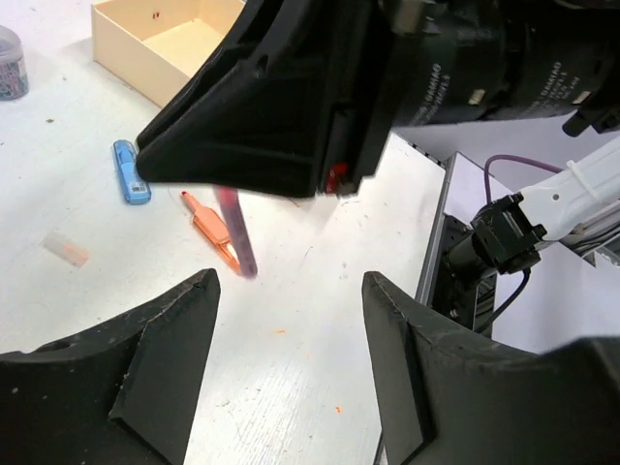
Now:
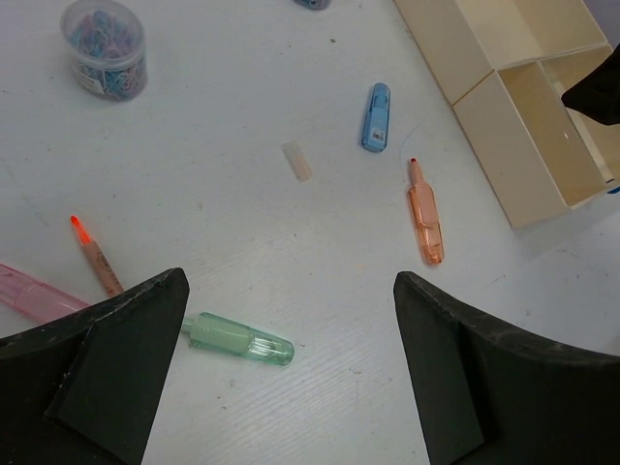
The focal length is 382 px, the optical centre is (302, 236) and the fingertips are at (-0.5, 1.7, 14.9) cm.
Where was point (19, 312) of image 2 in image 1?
out of view
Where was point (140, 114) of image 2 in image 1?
out of view
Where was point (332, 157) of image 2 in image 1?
[103, 227]
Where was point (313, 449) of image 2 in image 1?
out of view
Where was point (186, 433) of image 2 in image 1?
out of view
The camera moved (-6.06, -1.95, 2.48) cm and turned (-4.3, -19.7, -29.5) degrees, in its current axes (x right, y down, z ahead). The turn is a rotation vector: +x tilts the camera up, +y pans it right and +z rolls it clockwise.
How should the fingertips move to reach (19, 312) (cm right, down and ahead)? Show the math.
Match in image 1: out of view, so can't triangulate
Depth by eye ≈ 26.4 cm
Right of the camera ≈ -19.9 cm
Down from the camera ≈ 5.4 cm
From the fingertips = (right, down, depth) - fingertips = (-19.9, 5.4, 26.4) - (-0.5, 1.7, 14.9) = (-19.4, 3.7, 11.5) cm
Between the fingers? no
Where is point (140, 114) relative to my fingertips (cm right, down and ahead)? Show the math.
Match in image 1: out of view, so can't triangulate
Depth by eye ≈ 33.7 cm
Right of the camera = (x - centre x) · depth / focal length = (140 - 302) · 33.7 / 382 = -14.3 cm
Down from the camera = (y - centre y) · depth / focal length = (114 - 236) · 33.7 / 382 = -10.8 cm
From the fingertips = (right, down, depth) - fingertips = (-14.3, -10.8, 33.7) - (-0.5, 1.7, 14.9) = (-13.8, -12.5, 18.8) cm
Between the fingers? no
